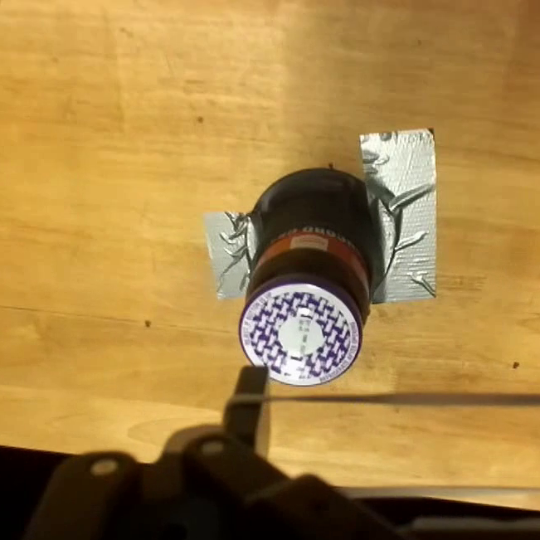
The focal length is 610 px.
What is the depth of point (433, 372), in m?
0.487
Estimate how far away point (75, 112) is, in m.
0.412
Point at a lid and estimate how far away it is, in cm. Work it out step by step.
Location: (299, 326)
Opposite edges: (240, 330), (360, 330)
Size in the image = 360 - 240 = 120 px
Physical size: about 6.4 cm
Depth = focal length * physical size / size in the image = 610 * 6.4 / 120 = 32.5 cm
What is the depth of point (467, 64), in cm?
38.0
